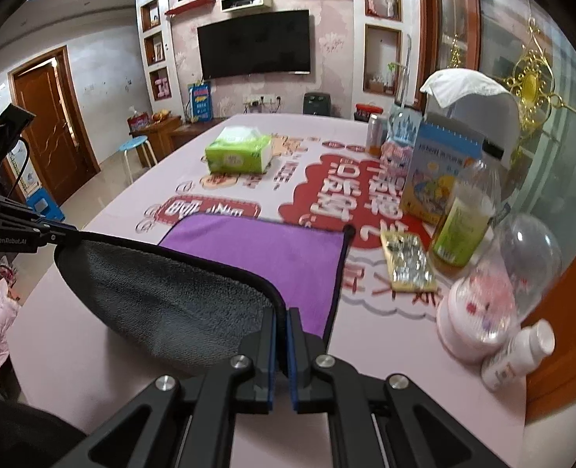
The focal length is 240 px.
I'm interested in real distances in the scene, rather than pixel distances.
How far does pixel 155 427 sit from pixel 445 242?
35.7 cm

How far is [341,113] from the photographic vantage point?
1949 mm

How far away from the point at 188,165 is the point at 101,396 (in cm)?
56.3

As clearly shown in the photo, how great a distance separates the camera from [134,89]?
2744 millimetres

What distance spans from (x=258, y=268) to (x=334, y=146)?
18.66 inches

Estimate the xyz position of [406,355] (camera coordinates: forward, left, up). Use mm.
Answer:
(225, -137, -136)

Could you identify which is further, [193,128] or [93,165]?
[93,165]

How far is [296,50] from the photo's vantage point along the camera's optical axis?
162.5 cm

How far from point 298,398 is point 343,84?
88.51 inches

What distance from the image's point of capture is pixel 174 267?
0.472ft

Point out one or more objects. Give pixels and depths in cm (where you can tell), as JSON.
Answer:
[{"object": "foil packet", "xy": [408, 262], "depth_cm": 31.7}, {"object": "towel", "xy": [255, 253], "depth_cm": 34.1}, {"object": "small white bottle", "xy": [517, 354]}, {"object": "blue box", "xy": [435, 171], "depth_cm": 33.3}, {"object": "snow globe", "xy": [490, 292]}, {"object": "green bottle", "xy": [463, 221], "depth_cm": 24.9}]

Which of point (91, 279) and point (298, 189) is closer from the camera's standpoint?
point (91, 279)

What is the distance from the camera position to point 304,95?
1800 mm

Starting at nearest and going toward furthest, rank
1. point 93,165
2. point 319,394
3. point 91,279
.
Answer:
point 319,394
point 91,279
point 93,165

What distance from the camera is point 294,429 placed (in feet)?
0.565

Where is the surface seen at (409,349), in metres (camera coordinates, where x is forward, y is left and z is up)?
(0.229, -0.143, -0.131)

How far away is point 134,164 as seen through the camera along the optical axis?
2.481 meters

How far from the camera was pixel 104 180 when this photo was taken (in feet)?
7.667
